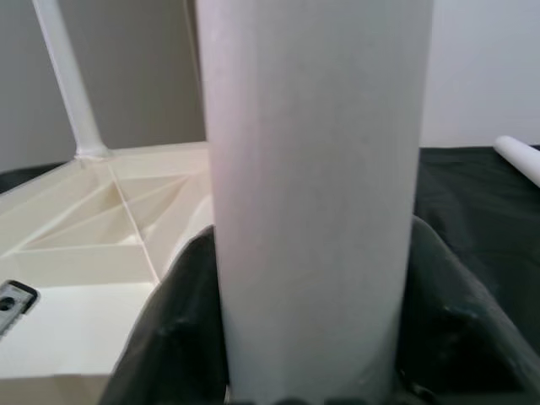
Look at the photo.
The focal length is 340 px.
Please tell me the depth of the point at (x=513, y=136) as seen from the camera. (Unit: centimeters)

45.3 centimeters

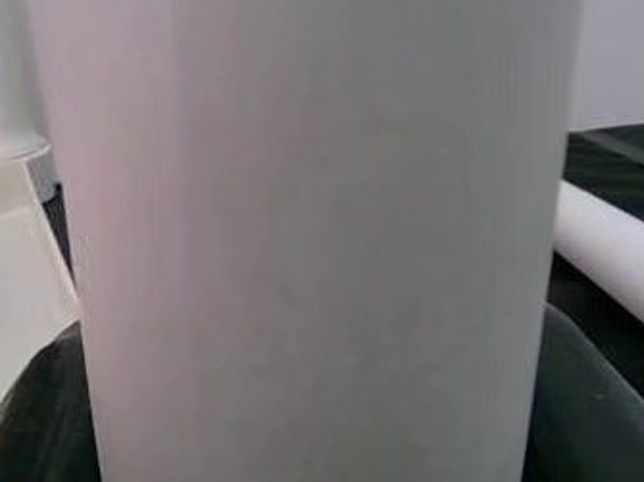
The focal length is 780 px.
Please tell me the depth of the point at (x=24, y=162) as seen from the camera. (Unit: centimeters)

45.1 centimeters

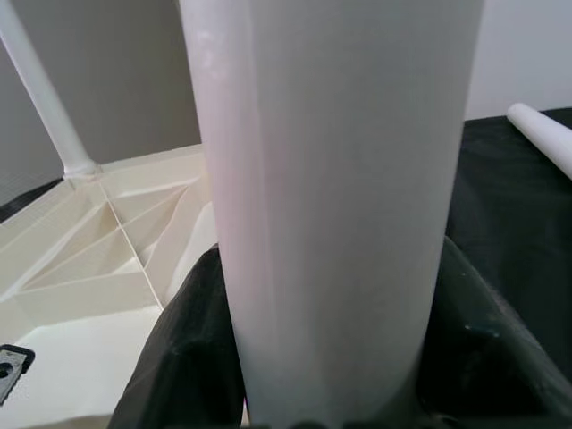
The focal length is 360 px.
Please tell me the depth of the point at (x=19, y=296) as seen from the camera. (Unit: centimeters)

26.2 centimeters

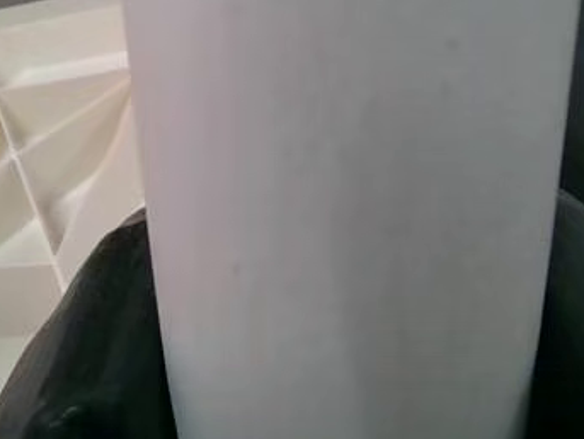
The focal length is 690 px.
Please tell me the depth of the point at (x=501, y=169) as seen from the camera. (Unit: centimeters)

5.6 centimeters

